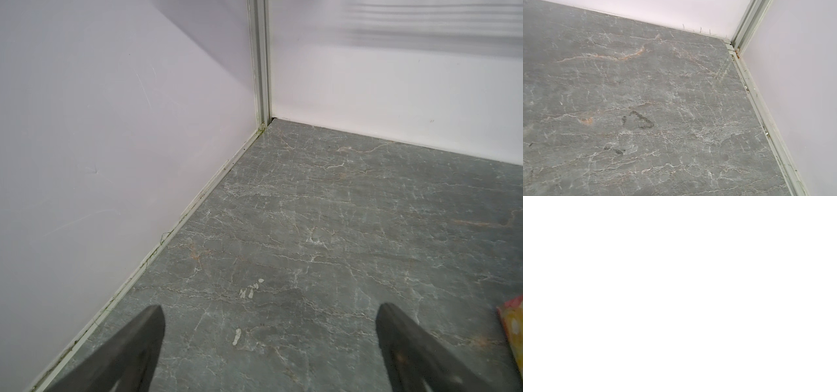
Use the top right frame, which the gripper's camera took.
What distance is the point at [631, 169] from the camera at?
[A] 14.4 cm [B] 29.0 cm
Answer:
B
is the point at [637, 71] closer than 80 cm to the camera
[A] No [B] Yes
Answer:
B
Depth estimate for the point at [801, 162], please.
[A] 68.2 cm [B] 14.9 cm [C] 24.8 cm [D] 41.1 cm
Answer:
D
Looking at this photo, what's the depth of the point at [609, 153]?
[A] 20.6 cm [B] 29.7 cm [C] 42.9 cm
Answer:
B
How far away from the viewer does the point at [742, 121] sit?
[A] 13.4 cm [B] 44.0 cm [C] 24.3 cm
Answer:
B
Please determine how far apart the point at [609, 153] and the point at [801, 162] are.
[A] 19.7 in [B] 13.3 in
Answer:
B
